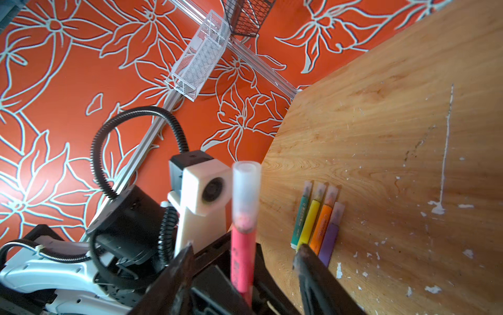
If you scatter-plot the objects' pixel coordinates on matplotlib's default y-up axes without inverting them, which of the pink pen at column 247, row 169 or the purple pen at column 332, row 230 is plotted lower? the pink pen
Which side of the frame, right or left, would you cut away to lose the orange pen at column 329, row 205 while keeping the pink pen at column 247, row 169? right
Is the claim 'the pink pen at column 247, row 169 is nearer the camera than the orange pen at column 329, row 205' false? no
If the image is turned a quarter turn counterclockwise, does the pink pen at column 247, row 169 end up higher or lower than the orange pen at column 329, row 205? lower
